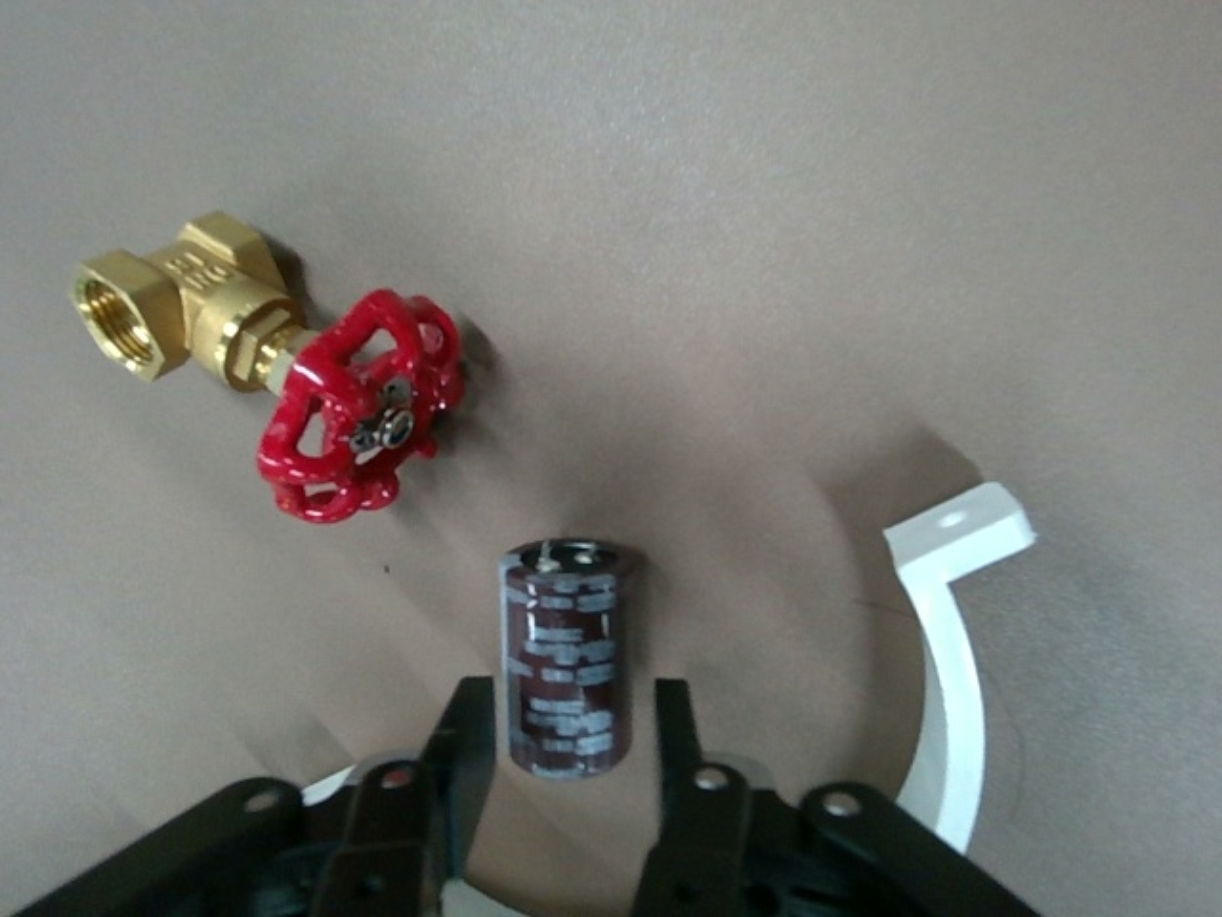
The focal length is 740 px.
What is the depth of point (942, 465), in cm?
15.9
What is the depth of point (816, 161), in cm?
15.1
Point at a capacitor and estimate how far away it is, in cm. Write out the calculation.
Pixel: (566, 587)
Edges: (568, 539), (568, 778)
Size in the image = 778 - 539 = 239 px
Physical size ~ 5.2 cm
Distance = focal length * physical size / size in the image = 740 * 5.2 / 239 = 16.1 cm
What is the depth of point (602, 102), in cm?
15.6
